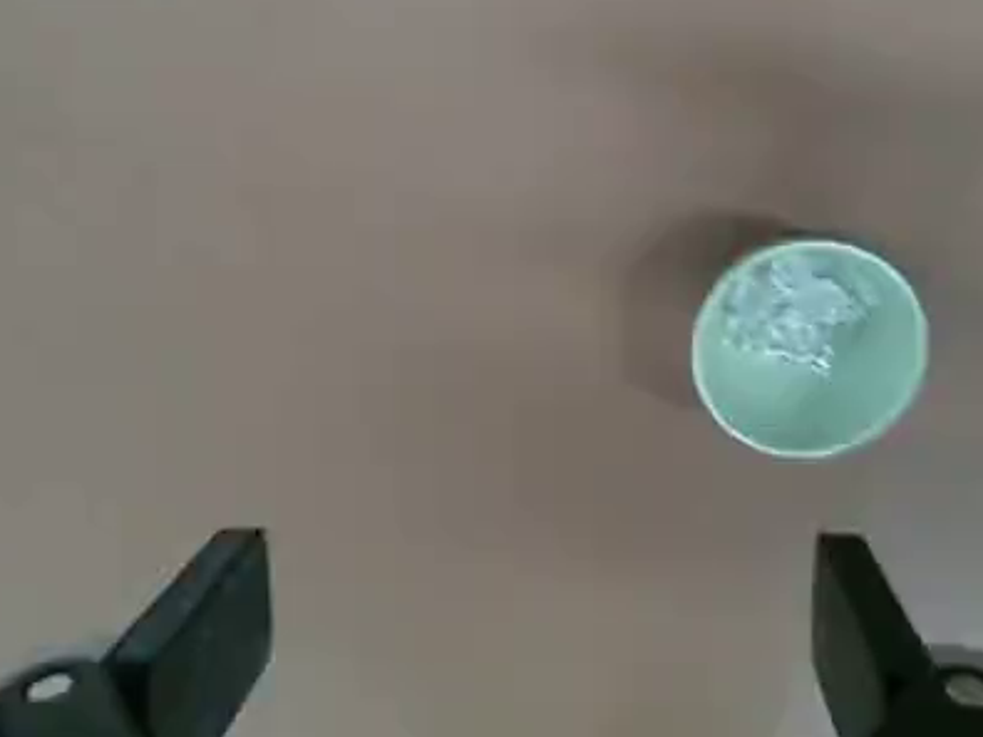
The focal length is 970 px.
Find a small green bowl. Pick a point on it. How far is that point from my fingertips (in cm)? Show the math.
Where the fingertips would meet: pixel (546, 551), depth ~ 15.6 cm
Small green bowl: pixel (788, 410), depth ~ 52.7 cm
Ahead = object depth - fingertip depth = 52.7 - 15.6 = 37.1 cm
Right of the fingertips ~ 11.2 cm
Down from the fingertips ~ 4.3 cm
Total distance = sqrt(ahead**2 + right**2 + down**2) = sqrt(37.1**2 + 11.2**2 + 4.3**2) = 39.0 cm
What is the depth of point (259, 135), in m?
0.516
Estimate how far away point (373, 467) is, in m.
0.570
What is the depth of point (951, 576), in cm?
59.4
